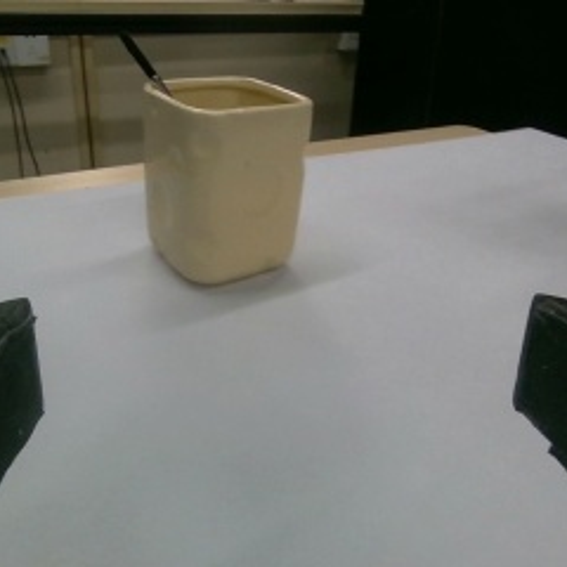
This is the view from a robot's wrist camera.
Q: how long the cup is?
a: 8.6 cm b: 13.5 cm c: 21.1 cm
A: b
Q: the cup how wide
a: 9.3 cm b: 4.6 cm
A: a
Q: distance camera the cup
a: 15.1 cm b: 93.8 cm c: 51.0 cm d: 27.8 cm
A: d
